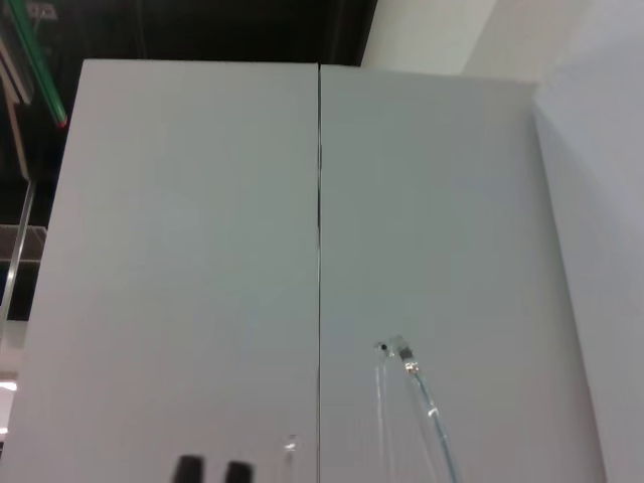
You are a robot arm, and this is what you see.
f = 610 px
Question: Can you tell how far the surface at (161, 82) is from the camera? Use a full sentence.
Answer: The surface at (161, 82) appears at a camera distance of 99.4 cm.

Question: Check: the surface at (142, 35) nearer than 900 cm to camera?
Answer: yes

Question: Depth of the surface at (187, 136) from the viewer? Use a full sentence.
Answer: The surface at (187, 136) appears at a camera distance of 95.5 cm.

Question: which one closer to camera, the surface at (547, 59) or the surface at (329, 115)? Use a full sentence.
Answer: Of the surface at (547, 59) and the surface at (329, 115), nearest the camera position is the surface at (329, 115).

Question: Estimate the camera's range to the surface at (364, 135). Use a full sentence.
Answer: The camera depth at the surface at (364, 135) is 100.4 cm.

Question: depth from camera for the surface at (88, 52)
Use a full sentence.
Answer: The photo places the surface at (88, 52) at a depth of 370.7 cm.

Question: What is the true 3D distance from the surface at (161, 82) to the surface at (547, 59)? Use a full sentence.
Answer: The segment joining the surface at (161, 82) and the surface at (547, 59) has a length of 72.1 cm.

